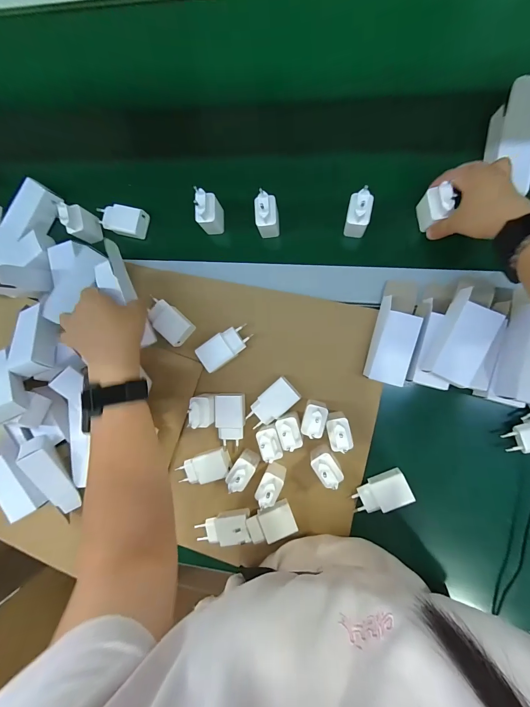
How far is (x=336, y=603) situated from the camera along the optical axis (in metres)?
0.214

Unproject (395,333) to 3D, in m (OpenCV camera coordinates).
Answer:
(0.161, -0.025, 0.378)

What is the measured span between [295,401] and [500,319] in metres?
0.248

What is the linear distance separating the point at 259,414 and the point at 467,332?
10.49 inches

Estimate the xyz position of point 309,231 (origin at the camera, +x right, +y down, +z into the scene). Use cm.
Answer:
(7.0, -19.0, 47.5)

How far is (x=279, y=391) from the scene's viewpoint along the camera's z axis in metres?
0.404

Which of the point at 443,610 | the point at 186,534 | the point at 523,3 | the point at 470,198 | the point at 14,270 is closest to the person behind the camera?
the point at 443,610

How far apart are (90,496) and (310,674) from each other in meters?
0.225

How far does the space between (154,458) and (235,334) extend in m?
0.186

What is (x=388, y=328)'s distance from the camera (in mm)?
380

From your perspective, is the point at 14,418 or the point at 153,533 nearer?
the point at 153,533

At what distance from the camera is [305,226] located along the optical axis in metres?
0.477

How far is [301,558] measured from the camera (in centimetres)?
35.7

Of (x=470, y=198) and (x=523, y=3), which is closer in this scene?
(x=470, y=198)

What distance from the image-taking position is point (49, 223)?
48.2 centimetres

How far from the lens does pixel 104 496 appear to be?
28.4 centimetres

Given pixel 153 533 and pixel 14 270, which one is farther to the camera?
pixel 14 270

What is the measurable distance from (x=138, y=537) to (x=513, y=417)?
45.8cm

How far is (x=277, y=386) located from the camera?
0.405 m

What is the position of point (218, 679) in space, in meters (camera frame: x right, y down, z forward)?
(-0.024, 0.169, 0.159)

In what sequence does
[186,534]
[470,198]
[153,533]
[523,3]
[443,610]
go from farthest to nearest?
[523,3], [186,534], [470,198], [153,533], [443,610]

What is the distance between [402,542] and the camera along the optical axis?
1.343 ft

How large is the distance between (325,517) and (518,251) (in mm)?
386
